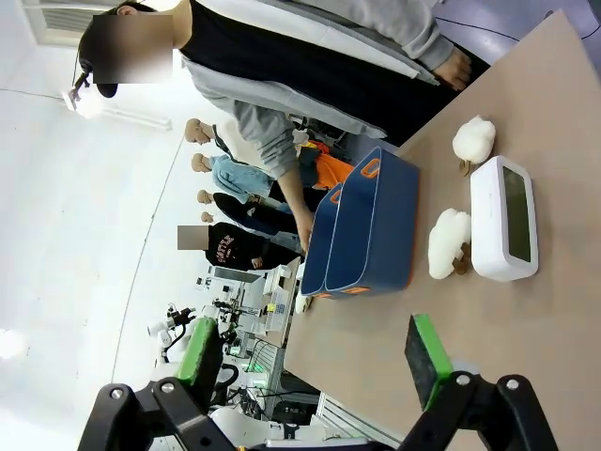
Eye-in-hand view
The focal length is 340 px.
Please determine whether the spot at pixel 298,393 is closer to the camera than the spot at pixel 107,282.
Options: Yes | No
Answer: Yes
Please tell me the depth of the spot at pixel 119,240 as seen from the camera.
Options: 4.17m | 6.14m
Answer: 4.17m
Looking at this photo, what's the depth of the spot at pixel 173,147?
Options: 4.76m | 9.40m | 18.59m
Answer: 4.76m
What's the range from the camera to the spot at pixel 177,122?
Options: 8.18m | 14.18m | 2.72m | 4.72m
Answer: 4.72m
In terms of distance to the camera, which is greater: the spot at pixel 284,437 or the spot at pixel 549,199?
Options: the spot at pixel 549,199 | the spot at pixel 284,437
Answer: the spot at pixel 284,437
The spot at pixel 107,282 is how far from the spot at pixel 549,199?
Options: 3.18m | 4.69m
Answer: 4.69m
Kindly provide the distance between the spot at pixel 298,393 and the spot at pixel 284,437.
Options: 1.23m | 1.79m
Answer: 1.23m
